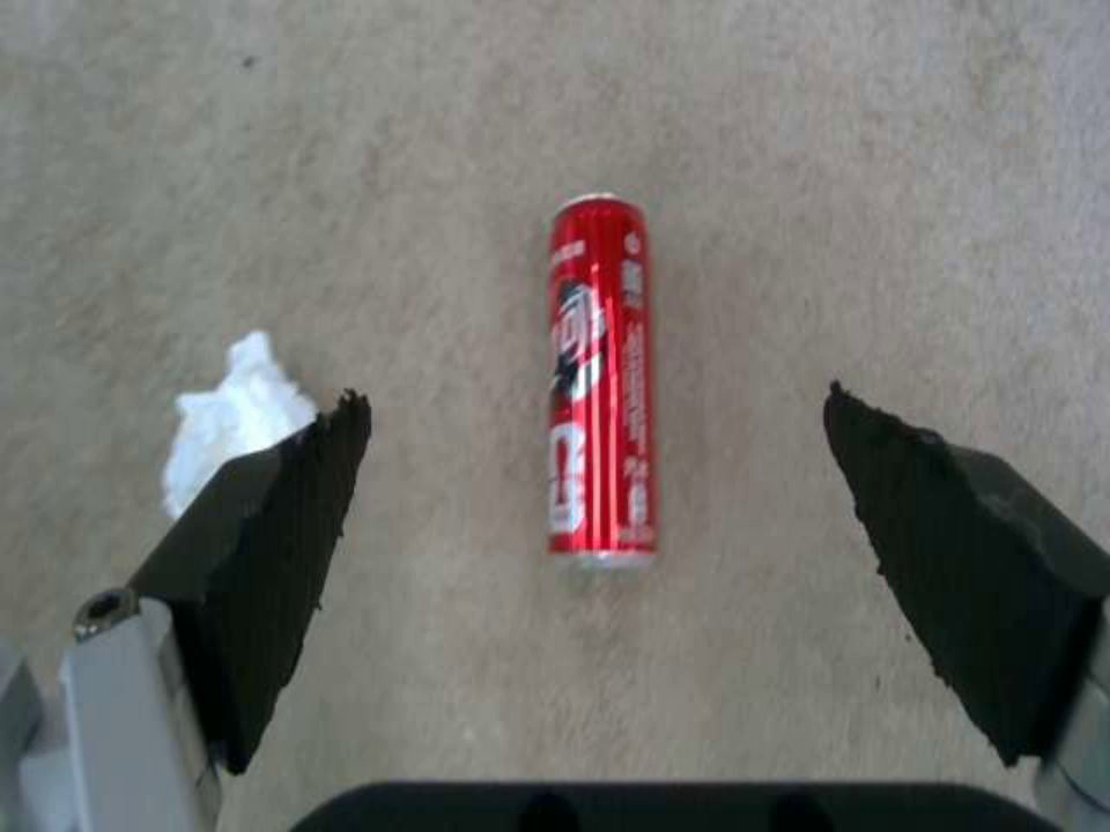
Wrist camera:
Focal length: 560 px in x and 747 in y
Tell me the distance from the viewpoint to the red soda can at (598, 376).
Estimated at 28.6 centimetres.
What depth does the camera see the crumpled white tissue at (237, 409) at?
33.4 centimetres.
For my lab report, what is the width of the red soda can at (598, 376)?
Roughly 5.1 centimetres.
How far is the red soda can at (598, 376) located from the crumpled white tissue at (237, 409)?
It's about 21.8 centimetres.
